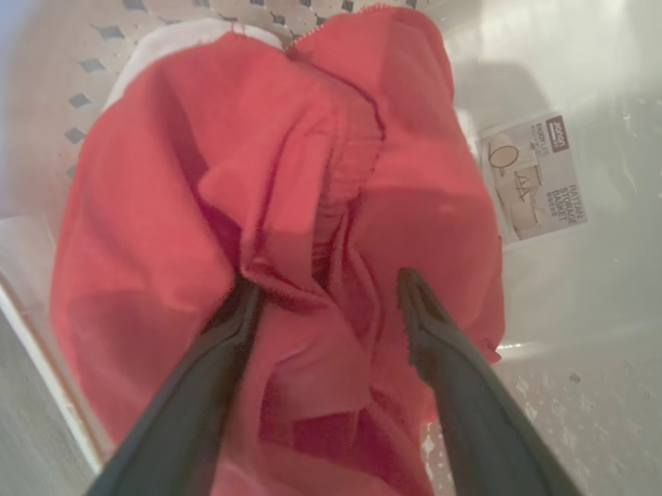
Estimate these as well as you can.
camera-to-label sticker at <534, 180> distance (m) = 0.172
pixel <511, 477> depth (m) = 0.056
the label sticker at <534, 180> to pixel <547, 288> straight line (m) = 0.060
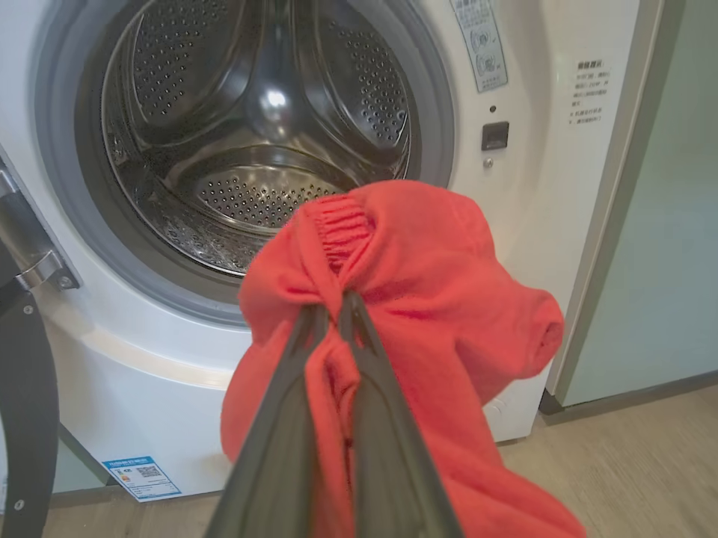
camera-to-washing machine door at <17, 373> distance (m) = 0.270
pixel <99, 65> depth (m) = 0.251
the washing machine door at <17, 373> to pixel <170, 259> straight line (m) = 0.156
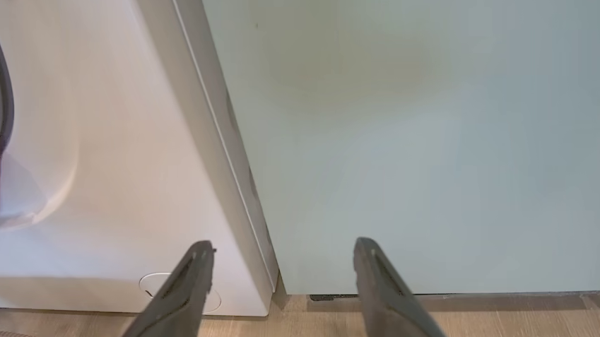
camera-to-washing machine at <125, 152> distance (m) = 0.290
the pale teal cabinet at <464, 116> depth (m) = 0.261
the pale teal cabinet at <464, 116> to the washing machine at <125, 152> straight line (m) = 0.272
